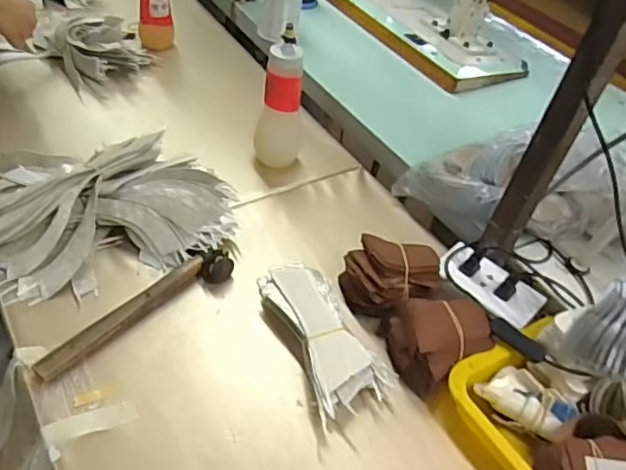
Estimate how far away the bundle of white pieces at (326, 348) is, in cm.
61.4
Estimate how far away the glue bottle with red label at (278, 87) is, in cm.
79.7
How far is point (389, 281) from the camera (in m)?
0.628
